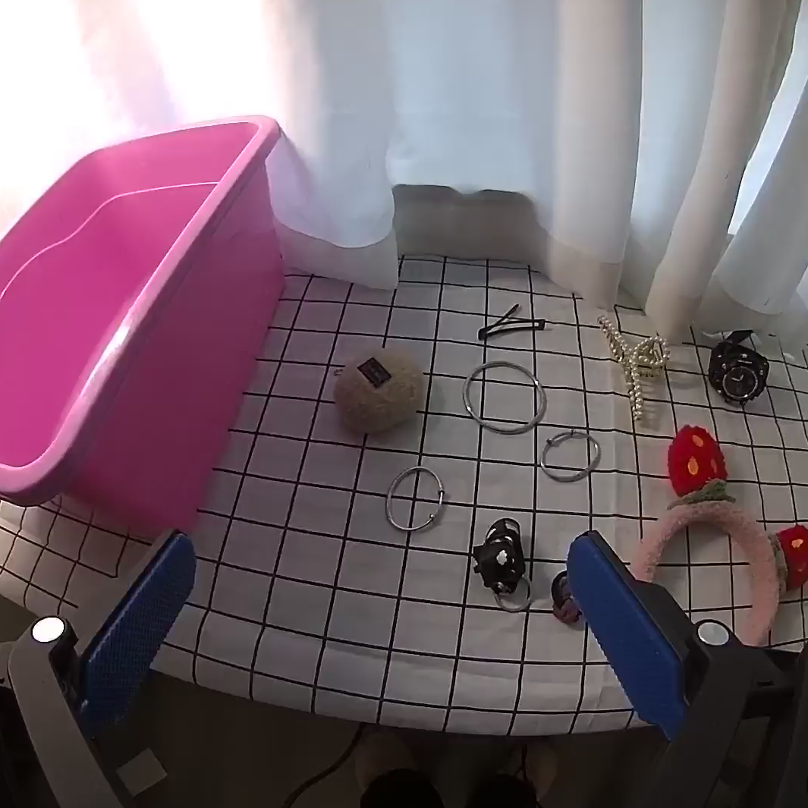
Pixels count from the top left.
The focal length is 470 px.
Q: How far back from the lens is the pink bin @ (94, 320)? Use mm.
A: ~441 millimetres.
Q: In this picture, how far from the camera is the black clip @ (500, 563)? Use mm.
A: ~292 millimetres.
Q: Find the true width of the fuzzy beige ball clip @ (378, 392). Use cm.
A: ~7.7 centimetres.
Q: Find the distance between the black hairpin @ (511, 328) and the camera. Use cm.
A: ~43.5 centimetres.
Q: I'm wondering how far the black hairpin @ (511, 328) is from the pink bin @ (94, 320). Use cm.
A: ~44.6 centimetres.
